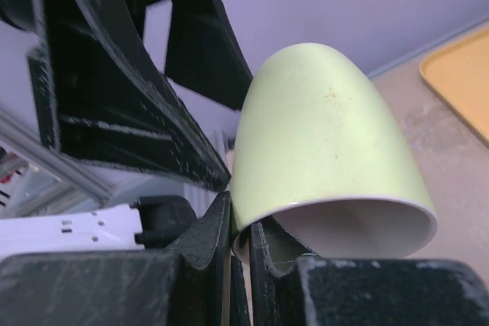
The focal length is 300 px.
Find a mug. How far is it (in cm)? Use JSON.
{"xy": [327, 173], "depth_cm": 9.8}
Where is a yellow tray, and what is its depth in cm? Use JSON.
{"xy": [477, 72], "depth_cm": 40.2}
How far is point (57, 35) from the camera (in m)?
0.107
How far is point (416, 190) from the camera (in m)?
0.103
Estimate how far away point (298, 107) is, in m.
0.119
